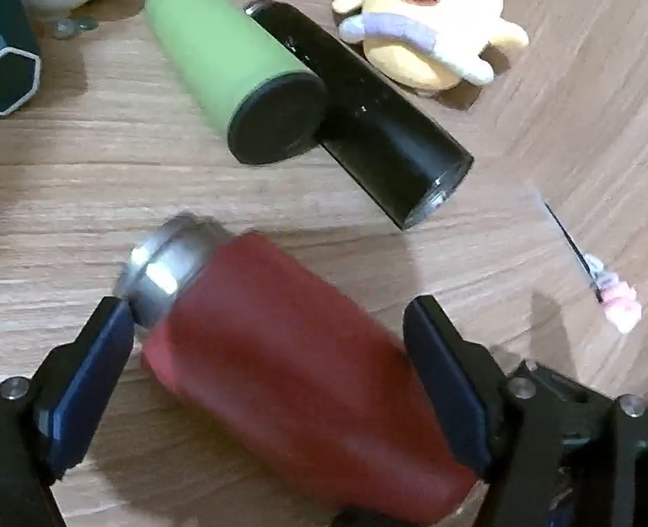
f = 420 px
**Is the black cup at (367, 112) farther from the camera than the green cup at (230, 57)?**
Yes.

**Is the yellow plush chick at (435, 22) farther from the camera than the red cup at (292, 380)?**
Yes.

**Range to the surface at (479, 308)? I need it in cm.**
25.9 centimeters.

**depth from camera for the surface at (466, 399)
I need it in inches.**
3.3 inches.

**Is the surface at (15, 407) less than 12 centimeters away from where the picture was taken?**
Yes.

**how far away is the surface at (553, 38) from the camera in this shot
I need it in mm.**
367 millimeters.

